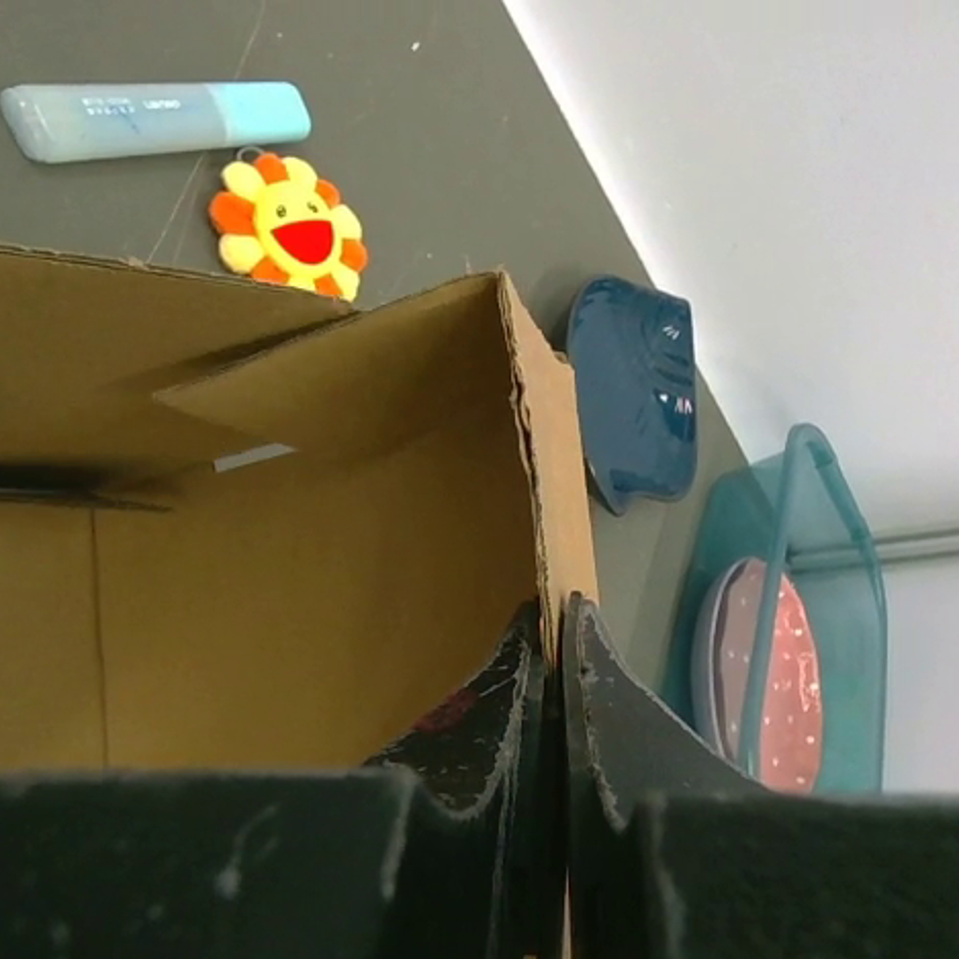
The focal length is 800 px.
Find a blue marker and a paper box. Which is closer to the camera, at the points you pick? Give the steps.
Blue marker: at (60, 123), depth ~ 25.8 cm
Paper box: at (320, 591), depth ~ 21.0 cm
Comparison: 21.0 < 25.8
Closer: paper box
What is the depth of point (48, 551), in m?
0.24
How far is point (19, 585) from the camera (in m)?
0.23
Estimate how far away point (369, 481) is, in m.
0.20
